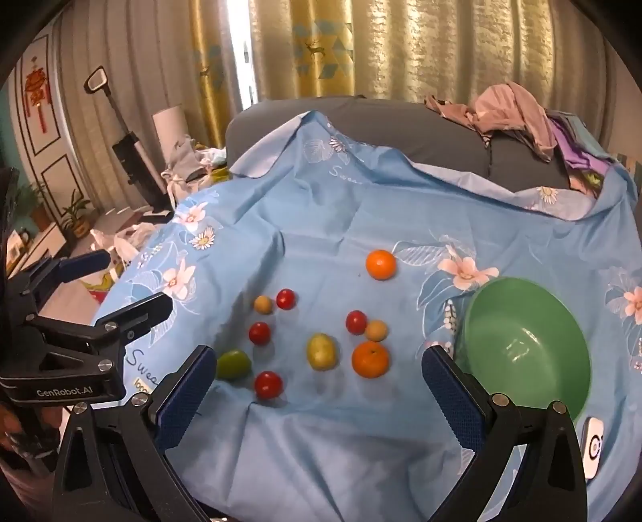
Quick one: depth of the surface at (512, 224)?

Roughly 17.2 in.

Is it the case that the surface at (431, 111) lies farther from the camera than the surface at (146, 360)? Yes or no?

Yes.

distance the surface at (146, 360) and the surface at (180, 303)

Roughly 4.3 in.

